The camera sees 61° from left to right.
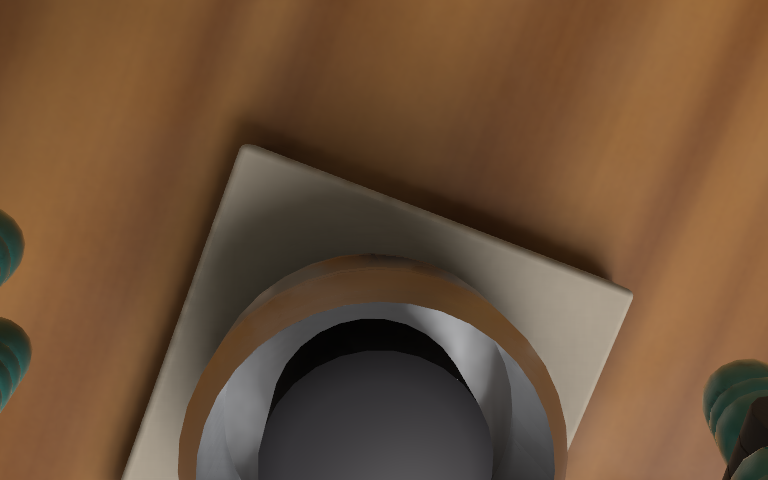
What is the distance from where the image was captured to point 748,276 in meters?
0.189

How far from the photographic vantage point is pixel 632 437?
0.192 metres

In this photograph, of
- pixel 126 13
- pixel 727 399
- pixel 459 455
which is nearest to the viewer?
pixel 727 399

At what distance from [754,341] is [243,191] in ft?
0.502

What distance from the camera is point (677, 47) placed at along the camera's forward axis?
0.179 meters

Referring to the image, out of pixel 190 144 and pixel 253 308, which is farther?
pixel 190 144

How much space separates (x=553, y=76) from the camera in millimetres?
177

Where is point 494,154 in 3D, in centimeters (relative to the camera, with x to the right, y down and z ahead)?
(3.0, -2.4, 17.9)

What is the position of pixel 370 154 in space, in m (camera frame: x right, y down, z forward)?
(-0.004, -0.023, 0.176)

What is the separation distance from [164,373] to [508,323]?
8.8 centimetres

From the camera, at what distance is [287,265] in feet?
0.539

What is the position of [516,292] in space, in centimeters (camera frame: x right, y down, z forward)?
(3.5, 1.4, 17.0)

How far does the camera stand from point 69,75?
168mm

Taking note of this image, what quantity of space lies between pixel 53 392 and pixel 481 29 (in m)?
0.153

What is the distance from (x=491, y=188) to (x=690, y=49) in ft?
0.219

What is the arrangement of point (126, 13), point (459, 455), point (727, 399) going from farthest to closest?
point (126, 13), point (459, 455), point (727, 399)

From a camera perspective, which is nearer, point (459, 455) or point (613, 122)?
point (459, 455)

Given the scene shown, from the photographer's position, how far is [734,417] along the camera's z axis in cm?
11.3

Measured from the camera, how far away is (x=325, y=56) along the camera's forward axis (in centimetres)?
17.2

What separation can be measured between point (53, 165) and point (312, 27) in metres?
0.077

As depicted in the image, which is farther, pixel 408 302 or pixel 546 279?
pixel 546 279

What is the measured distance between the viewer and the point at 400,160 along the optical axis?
177 mm
